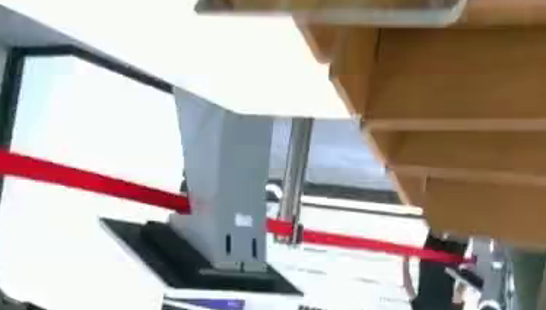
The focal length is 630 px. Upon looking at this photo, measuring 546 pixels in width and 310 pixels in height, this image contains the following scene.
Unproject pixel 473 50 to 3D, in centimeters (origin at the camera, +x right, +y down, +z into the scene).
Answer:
(6.1, -3.2, 18.8)

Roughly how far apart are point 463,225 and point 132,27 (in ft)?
1.185

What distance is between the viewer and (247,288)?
1.610 meters

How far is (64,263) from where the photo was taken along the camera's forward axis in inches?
132.00

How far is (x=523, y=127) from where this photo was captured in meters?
0.175

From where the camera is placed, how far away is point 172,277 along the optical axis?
1457mm

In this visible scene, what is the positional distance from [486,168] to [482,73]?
3.4 centimetres

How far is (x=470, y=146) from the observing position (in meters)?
0.207

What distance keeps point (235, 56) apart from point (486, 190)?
0.351m

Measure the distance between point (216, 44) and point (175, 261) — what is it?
1.074 metres

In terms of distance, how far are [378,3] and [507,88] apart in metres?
0.086

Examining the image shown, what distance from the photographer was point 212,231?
1.598 m

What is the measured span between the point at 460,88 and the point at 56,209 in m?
3.400

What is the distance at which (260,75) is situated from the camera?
0.599m

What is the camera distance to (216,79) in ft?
2.128

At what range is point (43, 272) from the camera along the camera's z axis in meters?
3.273

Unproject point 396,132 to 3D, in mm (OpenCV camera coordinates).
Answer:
(44, -8, 222)

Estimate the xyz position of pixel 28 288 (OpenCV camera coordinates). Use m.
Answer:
(-1.182, 0.662, 3.222)
